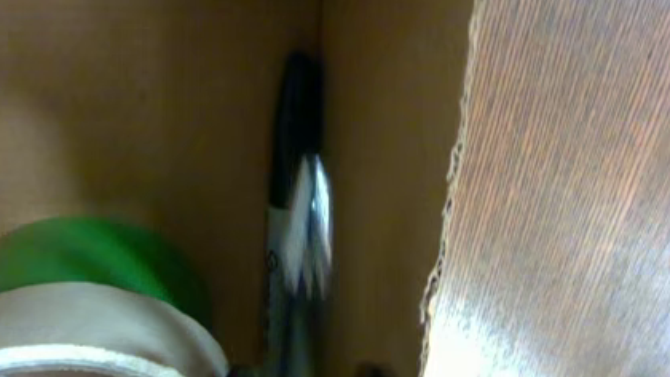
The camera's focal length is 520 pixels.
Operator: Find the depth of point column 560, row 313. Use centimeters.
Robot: 24 cm
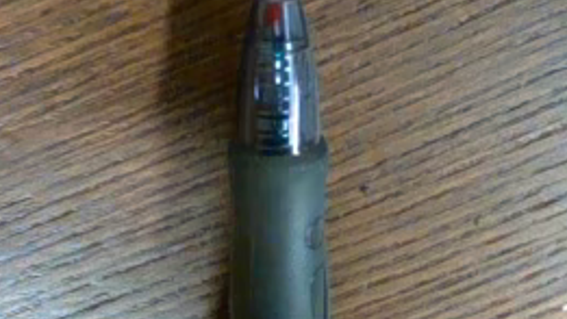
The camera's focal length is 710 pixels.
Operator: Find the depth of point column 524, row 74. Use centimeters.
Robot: 8 cm
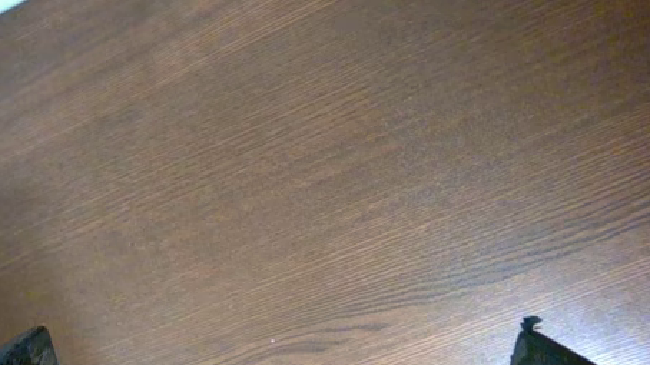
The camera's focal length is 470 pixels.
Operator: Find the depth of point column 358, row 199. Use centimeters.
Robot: 40 cm
